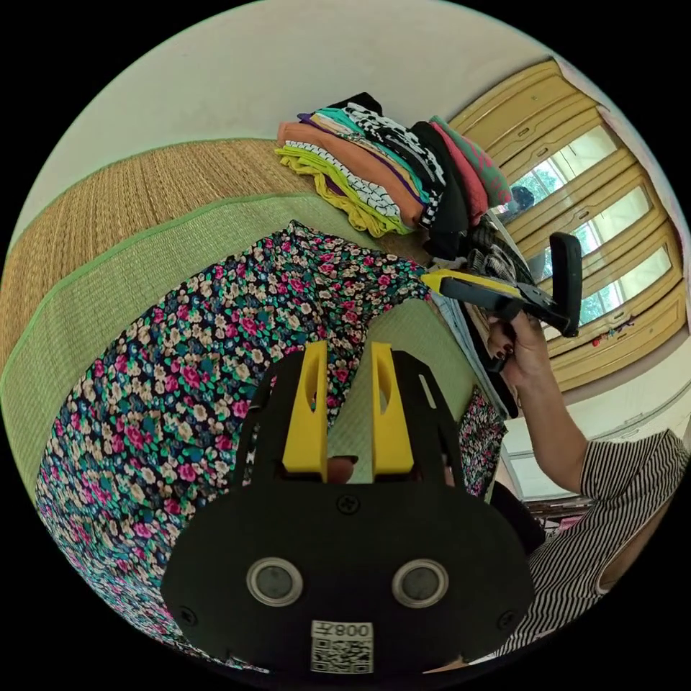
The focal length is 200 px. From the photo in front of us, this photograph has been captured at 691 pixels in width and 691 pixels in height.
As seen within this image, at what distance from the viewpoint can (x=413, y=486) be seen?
0.166 feet

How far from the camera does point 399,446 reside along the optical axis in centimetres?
6.8

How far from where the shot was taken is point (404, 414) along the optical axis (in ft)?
0.261

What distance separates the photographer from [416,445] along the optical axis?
0.224ft

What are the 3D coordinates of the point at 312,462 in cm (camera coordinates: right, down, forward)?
(-1.2, 3.7, 6.3)

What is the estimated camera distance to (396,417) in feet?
0.257

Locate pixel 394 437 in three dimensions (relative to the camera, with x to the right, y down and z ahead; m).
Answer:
(0.017, 0.032, 0.071)

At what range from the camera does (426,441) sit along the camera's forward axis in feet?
0.227

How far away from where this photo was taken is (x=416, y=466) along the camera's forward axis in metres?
0.063

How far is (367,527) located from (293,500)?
0.022 metres

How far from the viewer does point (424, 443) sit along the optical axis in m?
0.069

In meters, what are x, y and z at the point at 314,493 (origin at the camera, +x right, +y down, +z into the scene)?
(-0.010, 0.040, 0.049)

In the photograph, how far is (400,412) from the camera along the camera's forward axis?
8.0 centimetres

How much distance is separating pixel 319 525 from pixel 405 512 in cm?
2.3
